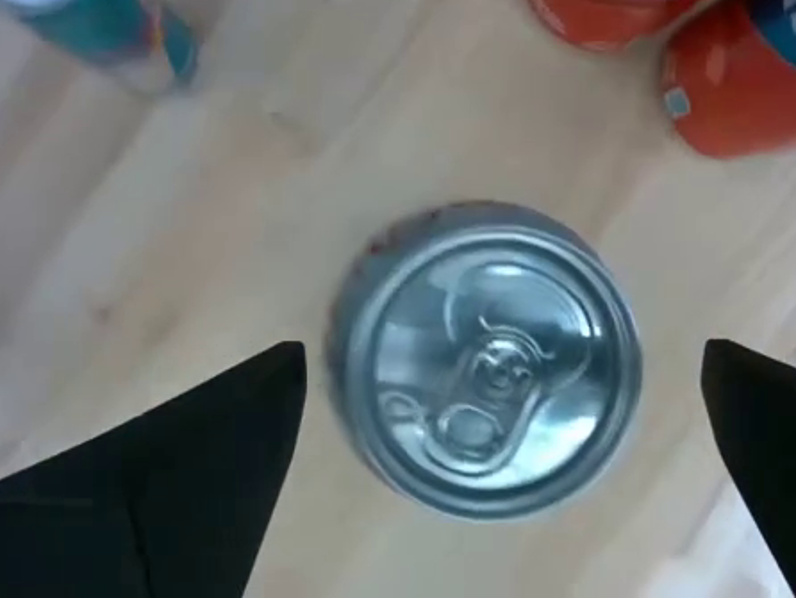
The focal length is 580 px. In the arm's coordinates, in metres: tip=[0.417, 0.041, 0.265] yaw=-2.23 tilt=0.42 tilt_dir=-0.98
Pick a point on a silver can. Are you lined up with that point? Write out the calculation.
Silver can: pixel (488, 384)
Where the gripper would land: (464, 340)
Gap right in the image ≈ 0.008 m
Gap up in the image ≈ -0.014 m
Image right, in the arm's axes = (cos(yaw), sin(yaw)) = (cos(-2.23), sin(-2.23)) = (-0.612, -0.790)
Image up, in the arm's axes = (-sin(yaw), cos(yaw)) = (0.790, -0.612)
Move = gap right × image right + gap up × image up = 0.008 × (-0.612, -0.790) + (-0.014) × (0.790, -0.612) = (-0.016, 0.002) m
Target = tip + move = (0.417, 0.041) + (-0.016, 0.002) = (0.401, 0.043) m
Distance to move = √((-0.016)² + 0.002²) = 0.016 m
Lined up (within 0.02 m)? 0.016 < 0.02, so yes
